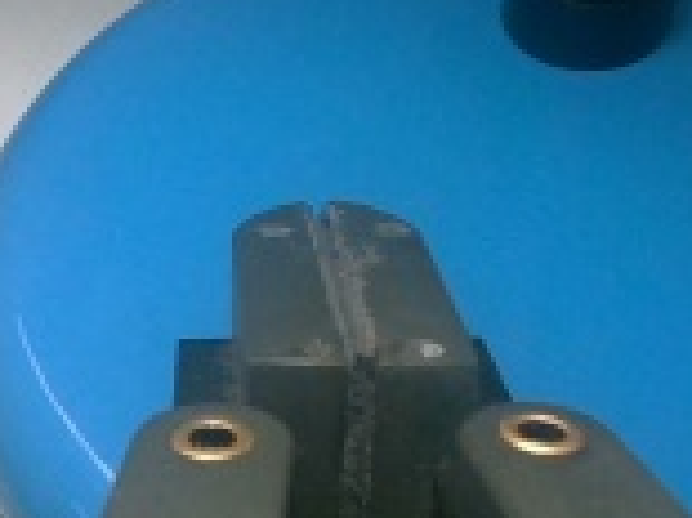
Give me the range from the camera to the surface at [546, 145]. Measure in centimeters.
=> The camera is 13.4 cm from the surface at [546, 145].
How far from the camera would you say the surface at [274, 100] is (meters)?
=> Roughly 0.139 m from the viewpoint.
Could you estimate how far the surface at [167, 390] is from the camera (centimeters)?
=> Close to 11.1 cm.
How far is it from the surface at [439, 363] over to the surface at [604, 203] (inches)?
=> 2.3 in or so.
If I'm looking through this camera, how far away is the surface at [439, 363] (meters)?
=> I'd say 0.079 m.
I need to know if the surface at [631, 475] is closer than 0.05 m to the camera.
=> nope
